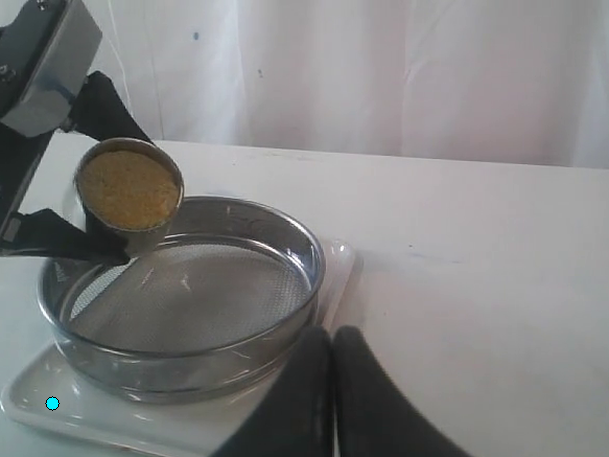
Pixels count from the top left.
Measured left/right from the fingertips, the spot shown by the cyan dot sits 17.2 centimeters to the left.
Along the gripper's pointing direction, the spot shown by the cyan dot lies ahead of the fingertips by 17.5 centimeters.
